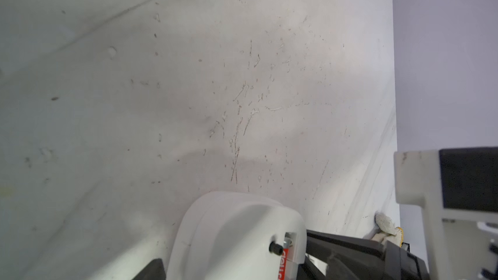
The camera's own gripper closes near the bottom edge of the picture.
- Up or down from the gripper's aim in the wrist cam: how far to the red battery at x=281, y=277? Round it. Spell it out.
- down four centimetres
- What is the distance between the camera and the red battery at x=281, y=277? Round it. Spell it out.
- thirteen centimetres
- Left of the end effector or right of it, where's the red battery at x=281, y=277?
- right
